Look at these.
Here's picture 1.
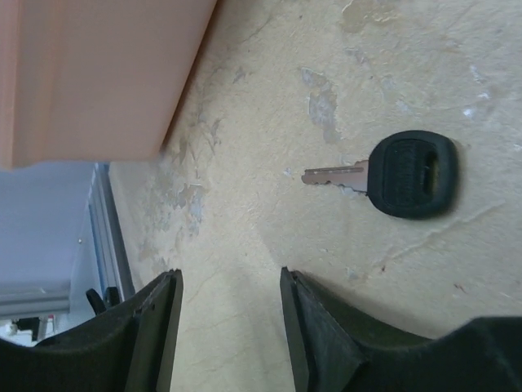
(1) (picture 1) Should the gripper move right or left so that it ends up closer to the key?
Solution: right
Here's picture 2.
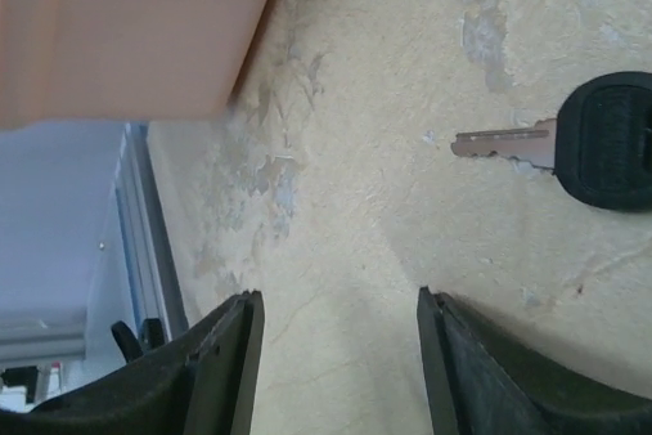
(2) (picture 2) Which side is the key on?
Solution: right
